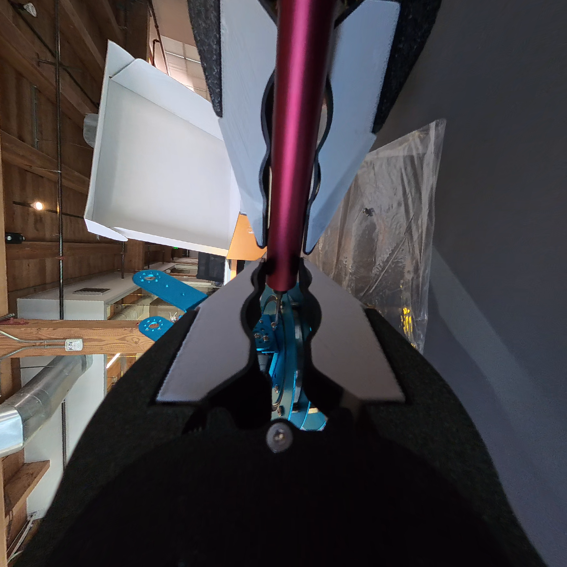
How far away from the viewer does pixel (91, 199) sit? about 40.1 cm
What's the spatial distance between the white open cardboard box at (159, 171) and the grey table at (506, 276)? about 62.0 cm
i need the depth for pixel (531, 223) about 9.9 cm
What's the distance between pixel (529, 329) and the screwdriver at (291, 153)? about 12.3 cm
